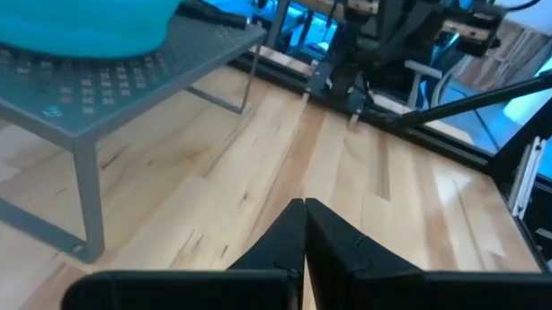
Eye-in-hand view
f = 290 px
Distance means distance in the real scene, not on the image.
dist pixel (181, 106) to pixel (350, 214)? 29.4 cm
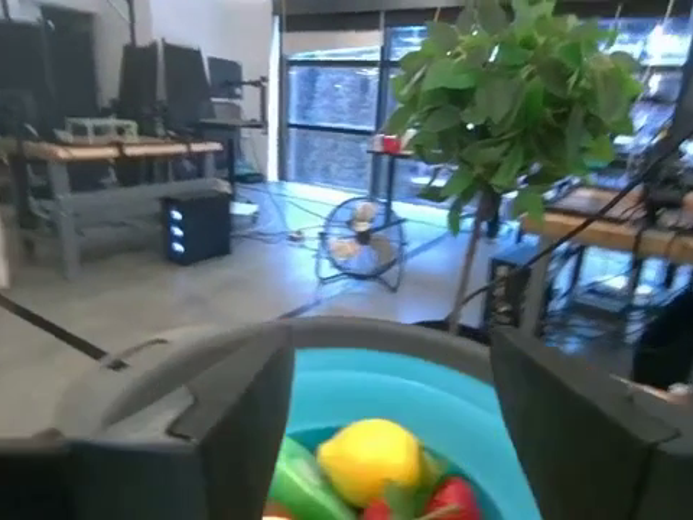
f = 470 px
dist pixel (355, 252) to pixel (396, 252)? 26.9 cm
